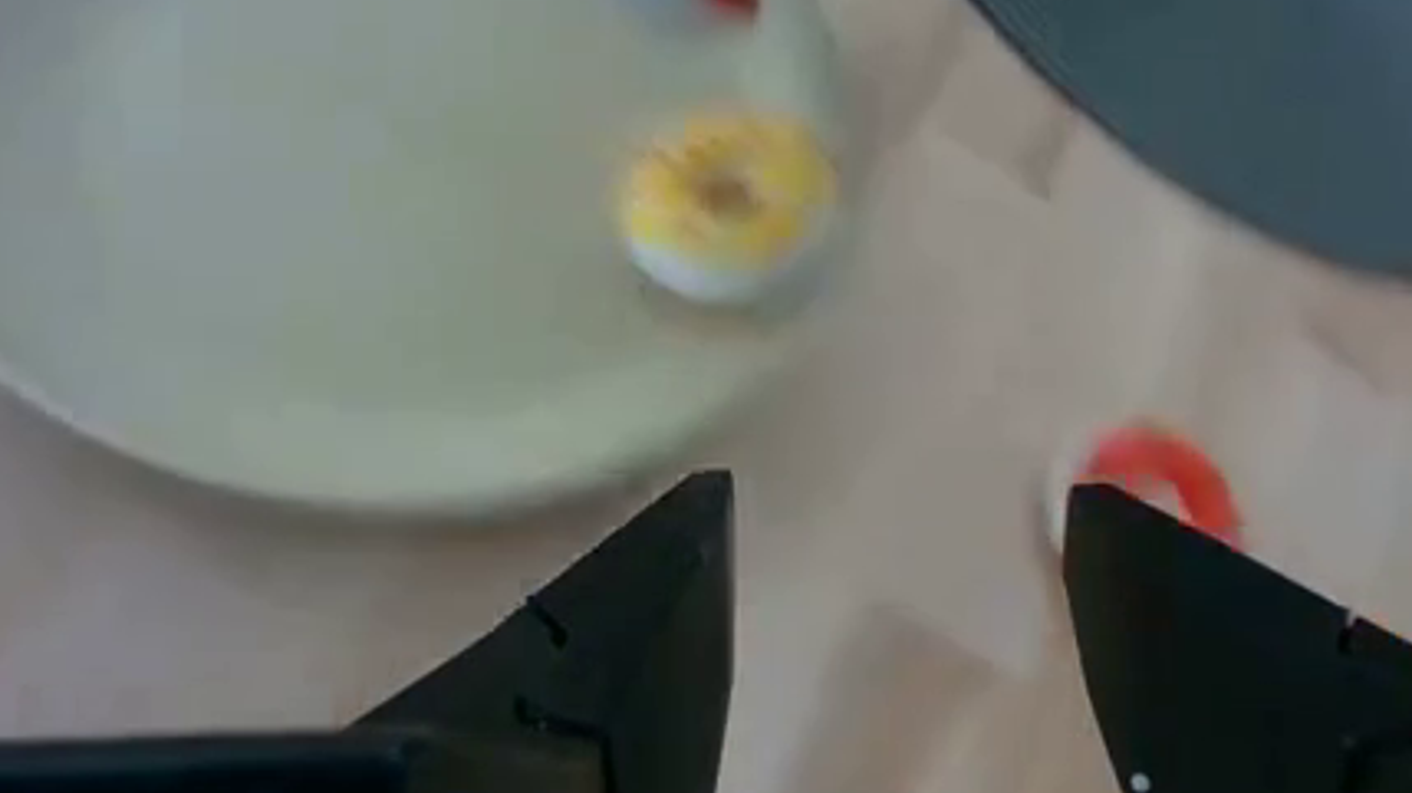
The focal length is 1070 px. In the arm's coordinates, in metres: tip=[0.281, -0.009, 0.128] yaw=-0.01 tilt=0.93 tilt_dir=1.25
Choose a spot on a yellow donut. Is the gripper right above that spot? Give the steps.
Yellow donut: pixel (729, 205)
Where the gripper would land: (632, 724)
Error right in the image ≈ 0.005 m
Error up in the image ≈ 0.106 m
Image right, in the arm's axes = (cos(yaw), sin(yaw)) = (cos(-0.01), sin(-0.01)) = (1.000, -0.010)
Image up, in the arm's axes = (-sin(yaw), cos(yaw)) = (0.010, 1.000)
Move = error right * image right + error up * image up = 0.005 * (1.000, -0.010) + 0.106 * (0.010, 1.000) = (0.006, 0.106) m
Goal = tip + move = (0.281, -0.009) + (0.006, 0.106) = (0.287, 0.097) m
Length of the move = sqrt(0.006^2 + 0.106^2) = 0.106 m
Lined up (within 0.02 m)? 0.106 >= 0.02, so no
